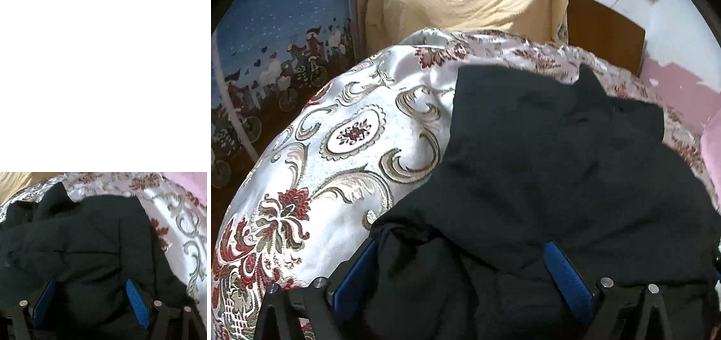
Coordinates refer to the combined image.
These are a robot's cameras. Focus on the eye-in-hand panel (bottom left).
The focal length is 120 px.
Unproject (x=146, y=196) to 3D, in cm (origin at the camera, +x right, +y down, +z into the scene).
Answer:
(13.6, -17.5, 30.2)

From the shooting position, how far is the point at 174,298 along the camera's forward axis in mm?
104

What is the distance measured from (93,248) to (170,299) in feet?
0.338

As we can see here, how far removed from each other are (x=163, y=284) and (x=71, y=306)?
0.099 m

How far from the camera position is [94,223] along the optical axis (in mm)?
152

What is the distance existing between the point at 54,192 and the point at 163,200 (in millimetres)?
289

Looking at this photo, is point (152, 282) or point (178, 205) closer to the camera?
point (152, 282)

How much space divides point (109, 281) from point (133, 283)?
0.027m

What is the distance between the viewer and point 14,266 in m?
0.124

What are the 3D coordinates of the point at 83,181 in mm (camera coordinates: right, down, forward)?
(-85, -358, 465)

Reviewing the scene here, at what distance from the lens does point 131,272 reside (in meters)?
0.114

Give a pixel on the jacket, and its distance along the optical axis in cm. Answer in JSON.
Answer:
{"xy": [79, 245], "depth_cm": 12.9}

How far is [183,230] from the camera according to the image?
18.7 cm

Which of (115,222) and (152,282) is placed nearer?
(152,282)

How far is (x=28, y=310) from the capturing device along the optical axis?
5.8cm

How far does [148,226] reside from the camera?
14.6 cm

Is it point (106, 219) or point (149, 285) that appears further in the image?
point (106, 219)

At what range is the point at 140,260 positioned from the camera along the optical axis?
0.118 m
